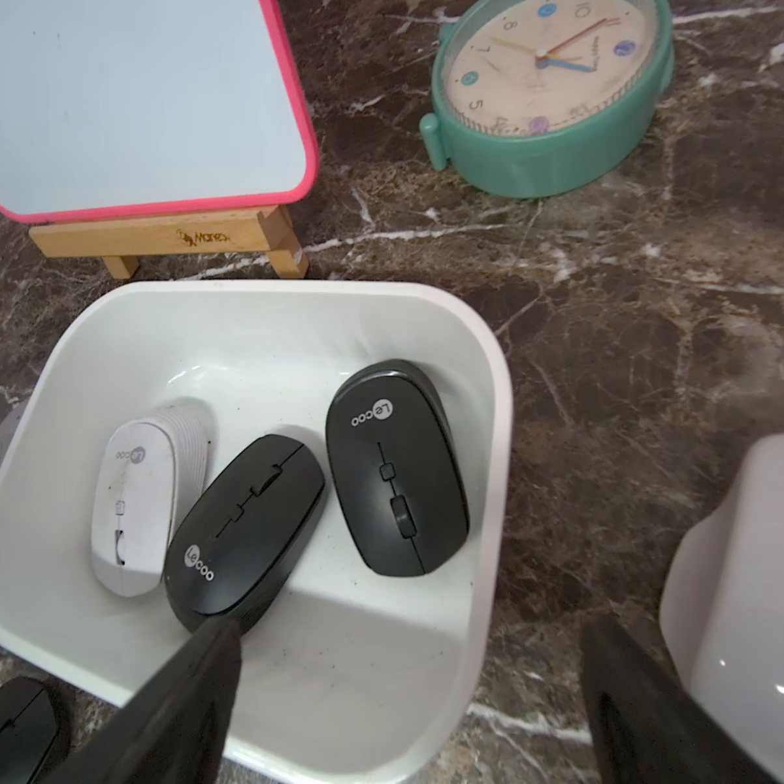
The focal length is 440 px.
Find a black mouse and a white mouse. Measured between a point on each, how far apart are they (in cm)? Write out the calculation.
Black mouse: at (387, 428), depth ≈ 20.0 cm
White mouse: at (152, 472), depth ≈ 23.6 cm
Offset in the image plane ≈ 13.0 cm
Depth offset = 23.6 - 20.0 = 3.6 cm
Total distance = sqrt(offset in the image plane^2 + depth offset^2) = sqrt(13.0^2 + 3.6^2) = 13.5 cm
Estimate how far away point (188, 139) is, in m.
0.24
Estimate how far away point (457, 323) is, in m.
0.17
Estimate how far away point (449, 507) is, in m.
0.19
